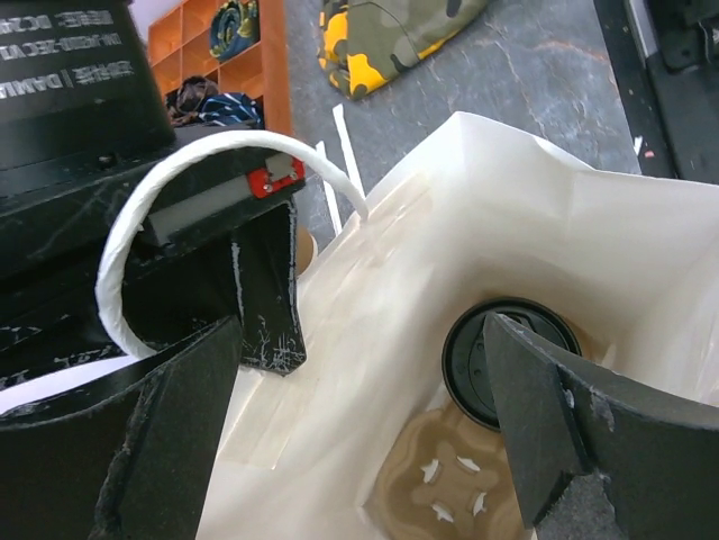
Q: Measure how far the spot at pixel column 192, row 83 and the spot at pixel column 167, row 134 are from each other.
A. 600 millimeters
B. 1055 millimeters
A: A. 600 millimeters
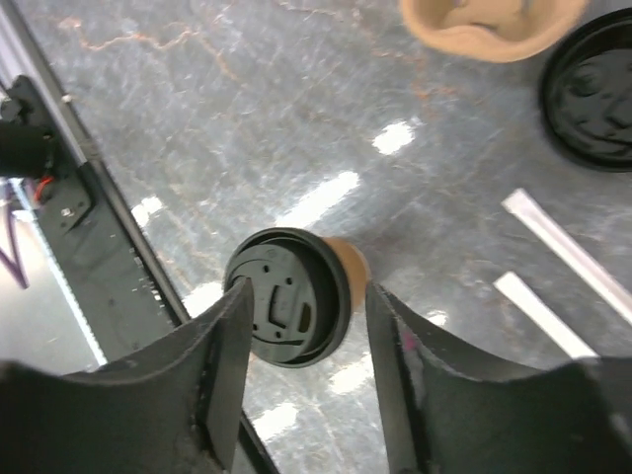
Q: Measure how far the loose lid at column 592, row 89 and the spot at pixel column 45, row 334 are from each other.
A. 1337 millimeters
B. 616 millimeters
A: B. 616 millimeters
